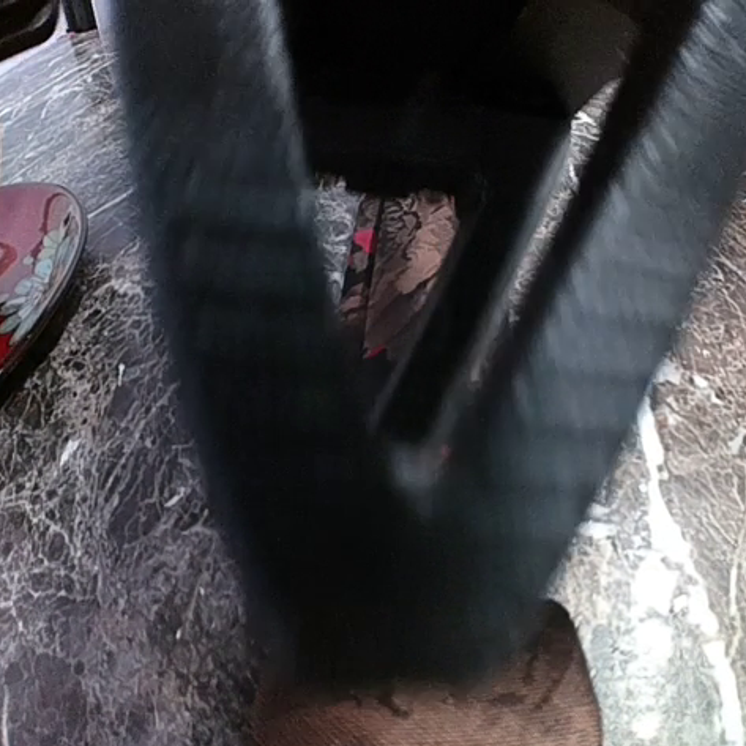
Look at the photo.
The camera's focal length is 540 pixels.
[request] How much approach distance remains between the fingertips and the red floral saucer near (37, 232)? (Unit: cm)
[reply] 12.5
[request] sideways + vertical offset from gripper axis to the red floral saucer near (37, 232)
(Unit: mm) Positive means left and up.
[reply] [+166, +71]
